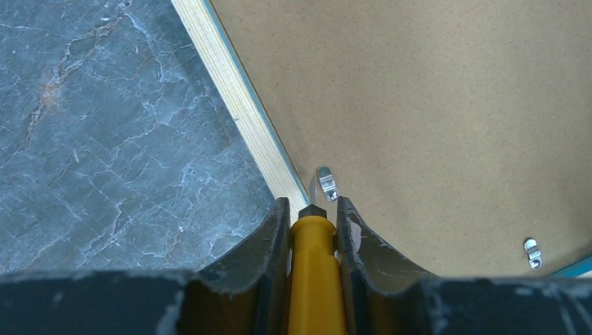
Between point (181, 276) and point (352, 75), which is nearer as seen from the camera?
point (181, 276)

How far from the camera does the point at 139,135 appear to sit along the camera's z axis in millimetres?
209

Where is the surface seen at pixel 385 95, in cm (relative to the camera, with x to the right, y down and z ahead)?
(5.0, -4.1, 19.5)

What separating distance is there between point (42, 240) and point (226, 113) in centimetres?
13.6

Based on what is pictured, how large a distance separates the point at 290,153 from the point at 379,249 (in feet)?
0.391

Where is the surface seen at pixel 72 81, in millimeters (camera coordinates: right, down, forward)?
(-123, -48, 202)

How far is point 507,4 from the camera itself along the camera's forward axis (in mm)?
184

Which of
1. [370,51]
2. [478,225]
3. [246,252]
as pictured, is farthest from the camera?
[478,225]

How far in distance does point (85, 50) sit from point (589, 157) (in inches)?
11.84

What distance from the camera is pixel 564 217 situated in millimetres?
212

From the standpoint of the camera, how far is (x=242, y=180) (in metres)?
0.215

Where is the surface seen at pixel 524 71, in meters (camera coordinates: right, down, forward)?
(0.131, -0.055, 0.192)

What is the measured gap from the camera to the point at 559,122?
0.198 m

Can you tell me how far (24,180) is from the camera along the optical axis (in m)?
0.214

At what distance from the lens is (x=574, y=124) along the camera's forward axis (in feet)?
0.652

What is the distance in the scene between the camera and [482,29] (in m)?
0.187

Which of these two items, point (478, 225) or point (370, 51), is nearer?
point (370, 51)

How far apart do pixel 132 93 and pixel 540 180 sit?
0.247m

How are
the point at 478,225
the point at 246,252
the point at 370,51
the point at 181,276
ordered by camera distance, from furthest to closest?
the point at 478,225 > the point at 370,51 > the point at 246,252 > the point at 181,276

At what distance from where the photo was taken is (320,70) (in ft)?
0.632

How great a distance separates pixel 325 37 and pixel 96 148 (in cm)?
14.5

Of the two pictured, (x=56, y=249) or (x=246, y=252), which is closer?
(x=246, y=252)

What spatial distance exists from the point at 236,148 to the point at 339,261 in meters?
0.140
